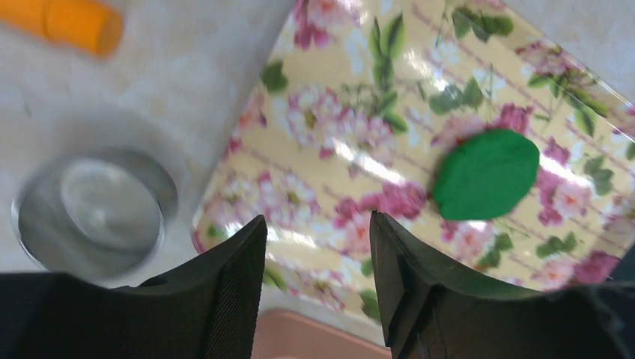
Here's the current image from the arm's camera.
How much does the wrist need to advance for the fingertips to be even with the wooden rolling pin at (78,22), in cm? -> Roughly 6.6 centimeters.
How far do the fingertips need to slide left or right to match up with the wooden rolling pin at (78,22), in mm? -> It comes to 111 millimeters to the left.
